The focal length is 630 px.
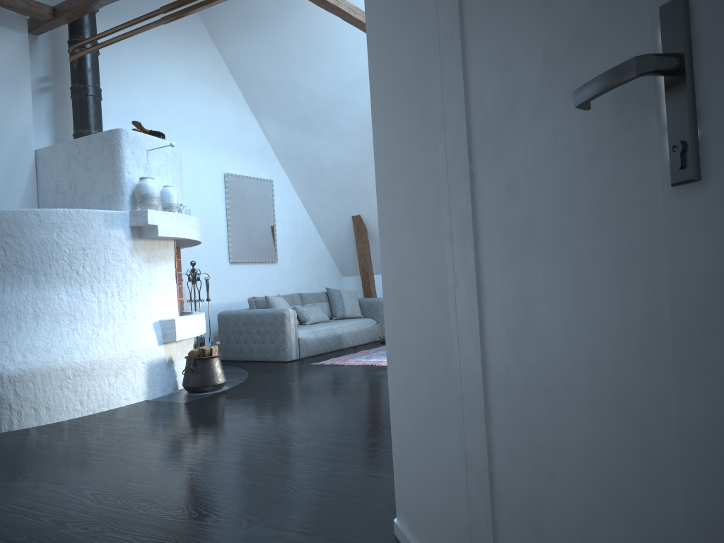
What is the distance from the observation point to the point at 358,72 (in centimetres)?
780

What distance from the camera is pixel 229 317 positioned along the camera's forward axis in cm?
761

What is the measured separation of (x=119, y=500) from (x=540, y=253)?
236 cm

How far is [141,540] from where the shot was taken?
228 cm

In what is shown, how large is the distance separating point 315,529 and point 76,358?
3.13 meters

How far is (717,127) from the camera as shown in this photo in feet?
2.22

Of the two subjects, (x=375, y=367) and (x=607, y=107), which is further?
(x=375, y=367)

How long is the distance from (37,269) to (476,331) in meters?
4.37

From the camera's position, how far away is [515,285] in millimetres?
1197

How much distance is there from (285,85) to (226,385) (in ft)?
14.3

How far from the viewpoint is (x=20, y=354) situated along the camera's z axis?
14.6ft

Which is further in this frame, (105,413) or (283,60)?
(283,60)

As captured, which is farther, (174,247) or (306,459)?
(174,247)

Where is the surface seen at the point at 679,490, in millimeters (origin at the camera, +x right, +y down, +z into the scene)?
(395, 273, 781)

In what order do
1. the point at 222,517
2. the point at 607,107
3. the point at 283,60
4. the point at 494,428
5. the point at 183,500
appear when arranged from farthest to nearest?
the point at 283,60, the point at 183,500, the point at 222,517, the point at 494,428, the point at 607,107

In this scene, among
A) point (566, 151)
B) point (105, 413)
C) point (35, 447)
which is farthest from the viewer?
point (105, 413)

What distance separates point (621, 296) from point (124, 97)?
23.4 ft

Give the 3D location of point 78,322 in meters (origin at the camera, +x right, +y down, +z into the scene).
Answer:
(-2.19, 0.39, 4.83)

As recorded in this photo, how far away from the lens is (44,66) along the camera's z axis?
6234mm

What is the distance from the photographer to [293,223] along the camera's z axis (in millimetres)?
9501

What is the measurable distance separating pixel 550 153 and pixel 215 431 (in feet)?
11.0

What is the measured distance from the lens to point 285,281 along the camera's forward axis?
9.26 m

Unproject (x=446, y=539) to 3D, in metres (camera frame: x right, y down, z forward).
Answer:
(0.23, 0.72, 1.69)
